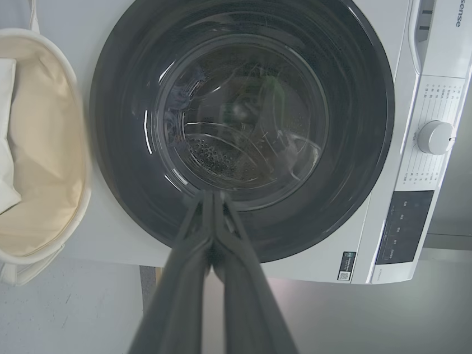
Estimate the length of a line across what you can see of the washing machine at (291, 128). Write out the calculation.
True size ≈ 61.6 cm
Endpoints: (89, 128), (456, 128)
Size in pixels = 456 - 89 = 367 px
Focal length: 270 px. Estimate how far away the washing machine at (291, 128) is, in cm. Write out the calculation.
Distance = focal length * true size / size in pixels = 270 * 61.6 / 367 = 45.3 cm
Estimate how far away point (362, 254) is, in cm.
52.4
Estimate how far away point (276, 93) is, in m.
0.484
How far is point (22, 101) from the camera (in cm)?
46.0
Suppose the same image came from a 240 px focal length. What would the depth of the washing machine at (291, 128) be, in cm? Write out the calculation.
Distance = focal length * true size / size in pixels = 240 * 61.6 / 367 = 40.3 cm
